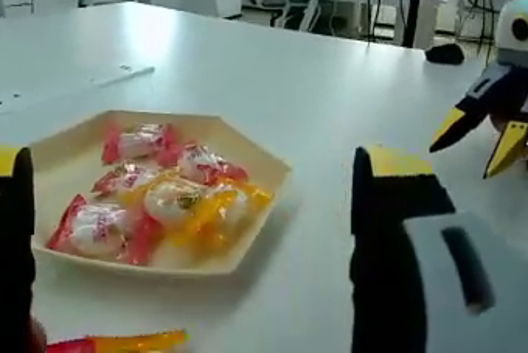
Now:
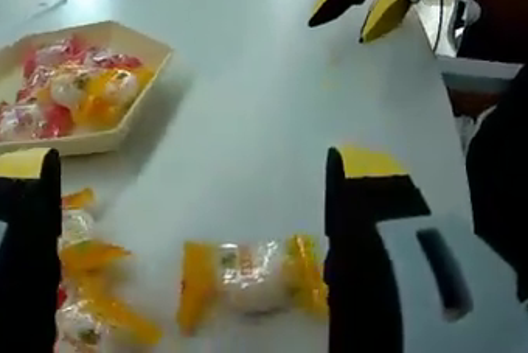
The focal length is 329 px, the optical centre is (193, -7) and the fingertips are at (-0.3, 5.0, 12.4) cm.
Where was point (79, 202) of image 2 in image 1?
[166, 343]
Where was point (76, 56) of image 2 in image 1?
[170, 153]
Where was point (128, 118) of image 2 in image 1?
[239, 258]
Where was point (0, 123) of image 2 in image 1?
[72, 223]
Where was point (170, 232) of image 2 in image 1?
out of view
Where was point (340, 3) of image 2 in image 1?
[461, 128]
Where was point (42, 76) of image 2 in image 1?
[131, 174]
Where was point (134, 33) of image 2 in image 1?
[243, 139]
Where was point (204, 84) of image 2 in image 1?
[312, 212]
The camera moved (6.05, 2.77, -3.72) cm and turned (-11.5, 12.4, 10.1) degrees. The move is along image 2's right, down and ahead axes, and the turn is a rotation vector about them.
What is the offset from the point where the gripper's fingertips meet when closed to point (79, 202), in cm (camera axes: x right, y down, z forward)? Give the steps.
In image 1: (166, 343)
Lens distortion: too large to triangulate
Depth by eye ≈ 15.4 cm
Right of the camera ≈ -6.6 cm
Down from the camera ≈ 12.1 cm
From the fingertips = (right, down, depth) − fingertips = (-6.6, 12.1, 15.4) − (-0.3, 5.0, 12.4) = (-6.3, 7.1, 3.0) cm
Between the fingers? no
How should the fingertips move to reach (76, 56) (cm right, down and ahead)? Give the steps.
In image 1: (170, 153)
Lens distortion: too large to triangulate
Depth by eye ≈ 31.9 cm
Right of the camera ≈ -12.0 cm
Down from the camera ≈ 6.5 cm
From the fingertips = (right, down, depth) − fingertips = (-12.0, 6.5, 31.9) − (-0.3, 5.0, 12.4) = (-11.7, 1.5, 19.5) cm
Between the fingers? no
